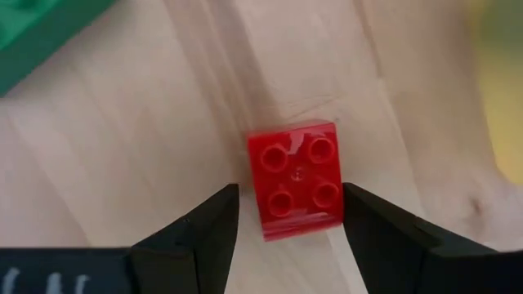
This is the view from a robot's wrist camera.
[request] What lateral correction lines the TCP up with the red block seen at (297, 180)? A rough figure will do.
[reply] right: 2 millimeters
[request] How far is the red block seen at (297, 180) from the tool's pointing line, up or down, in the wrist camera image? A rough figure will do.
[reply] up: 11 millimeters
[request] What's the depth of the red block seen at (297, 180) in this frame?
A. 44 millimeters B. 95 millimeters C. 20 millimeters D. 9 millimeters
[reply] B
